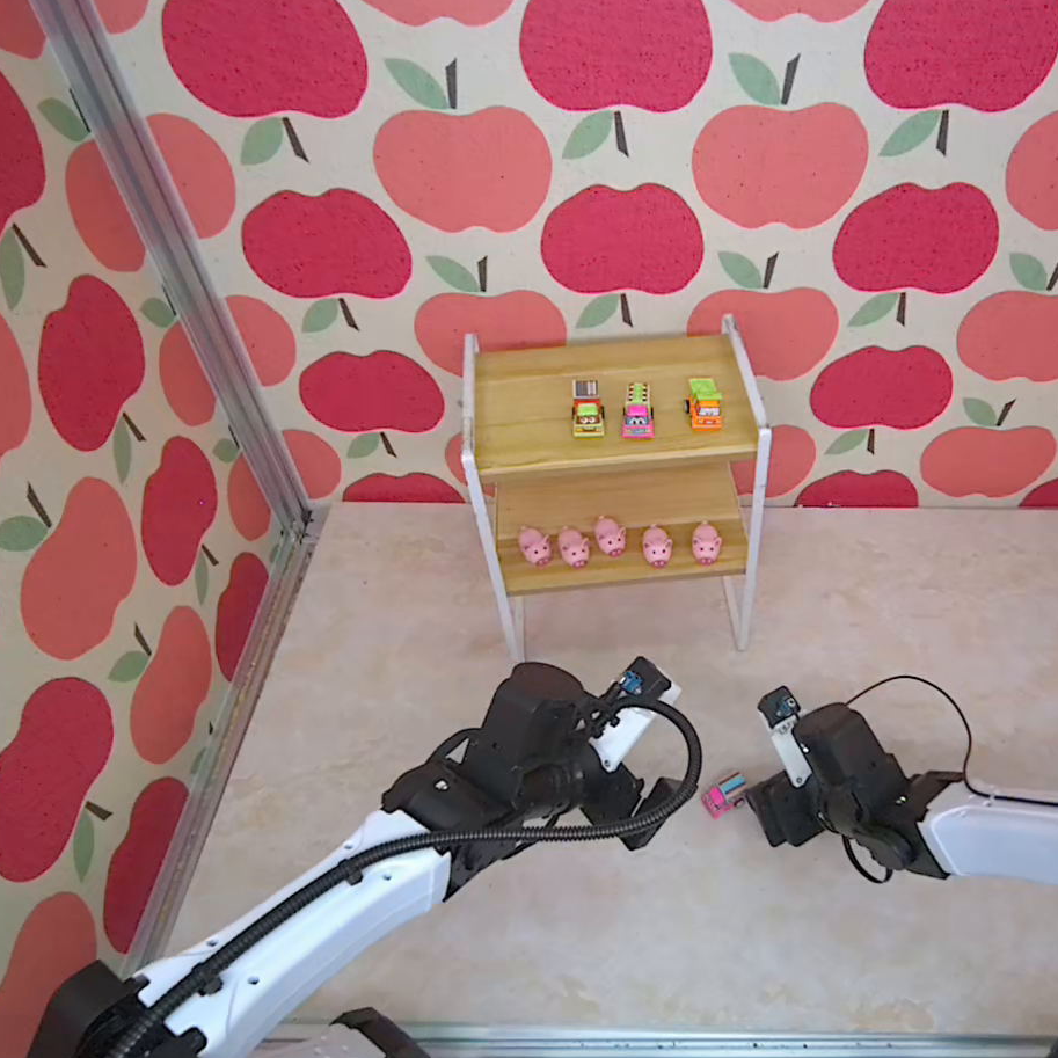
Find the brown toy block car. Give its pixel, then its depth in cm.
(589, 413), 82.5 cm
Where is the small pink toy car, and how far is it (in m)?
(639, 424), 0.821 m
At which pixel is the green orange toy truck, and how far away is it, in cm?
(703, 407), 83.1 cm
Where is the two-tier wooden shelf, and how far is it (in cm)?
(593, 469), 81.6 cm
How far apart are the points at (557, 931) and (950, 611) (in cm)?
64.4
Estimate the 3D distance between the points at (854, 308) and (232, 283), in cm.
74.3
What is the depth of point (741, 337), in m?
0.91
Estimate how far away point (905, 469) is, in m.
1.23
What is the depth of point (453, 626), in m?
1.11
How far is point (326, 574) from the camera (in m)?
1.17
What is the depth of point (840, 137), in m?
0.90
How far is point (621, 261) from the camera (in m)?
0.99
